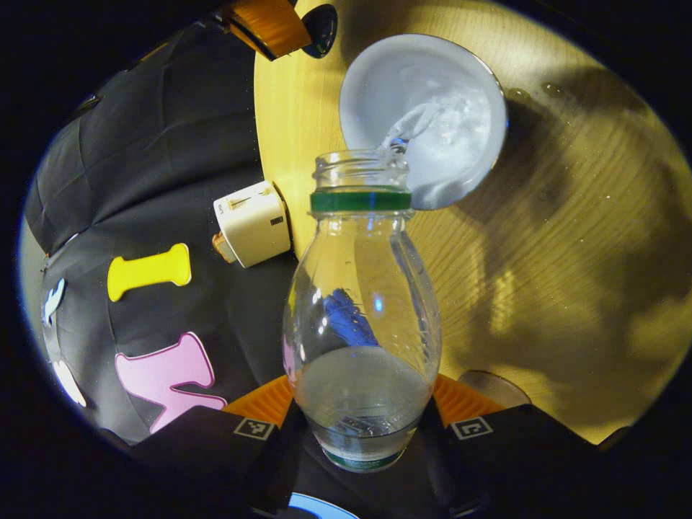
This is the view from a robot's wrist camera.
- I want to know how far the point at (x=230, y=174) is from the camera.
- 59.6cm
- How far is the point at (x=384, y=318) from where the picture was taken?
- 6.9cm
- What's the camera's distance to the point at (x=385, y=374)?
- 7.0cm
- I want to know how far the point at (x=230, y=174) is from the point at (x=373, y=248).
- 69.9cm
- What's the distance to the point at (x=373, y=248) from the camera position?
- 7.1cm
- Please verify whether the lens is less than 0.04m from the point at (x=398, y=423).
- No
